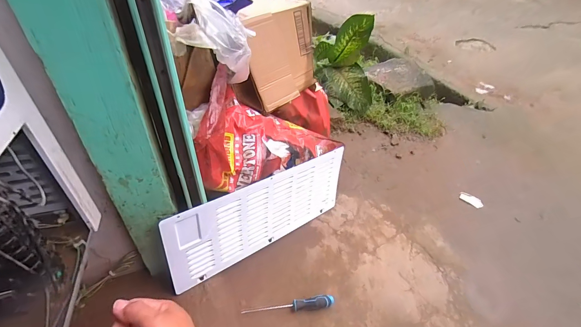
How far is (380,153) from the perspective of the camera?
1415mm

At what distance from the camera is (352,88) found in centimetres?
159.9

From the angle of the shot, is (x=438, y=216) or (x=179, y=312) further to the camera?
(x=438, y=216)

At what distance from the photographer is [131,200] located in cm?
61.5

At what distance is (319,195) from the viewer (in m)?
1.016

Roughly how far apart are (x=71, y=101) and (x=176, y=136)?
170 millimetres

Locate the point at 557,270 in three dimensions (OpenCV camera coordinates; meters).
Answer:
(0.895, 0.358, 0.973)

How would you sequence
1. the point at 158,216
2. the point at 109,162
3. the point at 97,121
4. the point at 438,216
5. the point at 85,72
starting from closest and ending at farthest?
the point at 85,72 < the point at 97,121 < the point at 109,162 < the point at 158,216 < the point at 438,216

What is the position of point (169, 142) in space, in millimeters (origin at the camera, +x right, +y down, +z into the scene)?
(-235, -41, 564)

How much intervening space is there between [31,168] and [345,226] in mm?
868

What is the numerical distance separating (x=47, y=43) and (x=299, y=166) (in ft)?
2.062

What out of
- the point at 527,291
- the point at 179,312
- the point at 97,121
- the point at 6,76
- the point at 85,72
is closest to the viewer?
the point at 179,312

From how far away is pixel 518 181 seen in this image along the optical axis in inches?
48.62

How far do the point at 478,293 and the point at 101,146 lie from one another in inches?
42.72

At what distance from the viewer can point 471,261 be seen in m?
0.976

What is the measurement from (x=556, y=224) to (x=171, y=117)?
137.3 centimetres

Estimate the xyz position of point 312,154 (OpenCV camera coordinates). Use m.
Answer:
(0.076, -0.030, 0.997)

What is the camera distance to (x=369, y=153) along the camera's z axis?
55.92 inches

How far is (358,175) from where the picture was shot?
4.171 feet

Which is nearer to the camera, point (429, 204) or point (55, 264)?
point (55, 264)

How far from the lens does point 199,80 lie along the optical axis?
0.706 meters

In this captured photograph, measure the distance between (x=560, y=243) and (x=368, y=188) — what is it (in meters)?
0.688

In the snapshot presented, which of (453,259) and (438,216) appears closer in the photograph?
(453,259)
